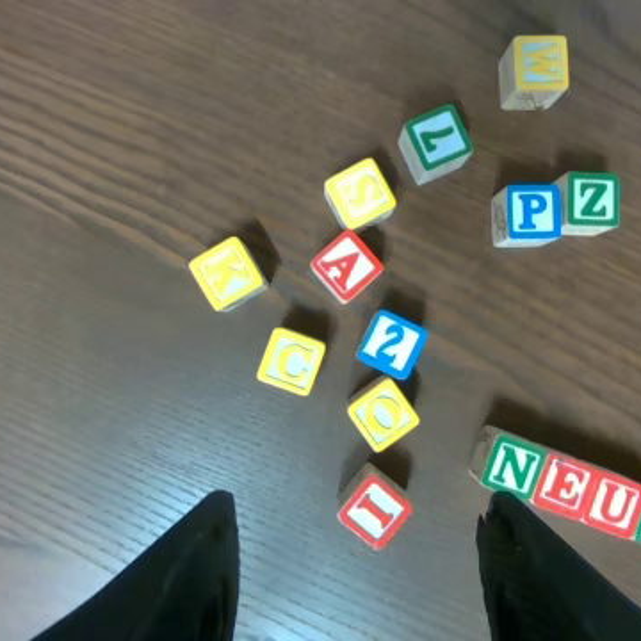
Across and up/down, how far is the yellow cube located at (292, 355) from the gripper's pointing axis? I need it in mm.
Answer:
left: 33 mm / down: 80 mm
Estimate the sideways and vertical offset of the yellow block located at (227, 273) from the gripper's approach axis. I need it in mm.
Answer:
left: 68 mm / down: 41 mm
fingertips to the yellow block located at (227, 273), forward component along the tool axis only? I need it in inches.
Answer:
8.5 in
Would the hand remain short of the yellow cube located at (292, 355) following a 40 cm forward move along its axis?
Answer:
no
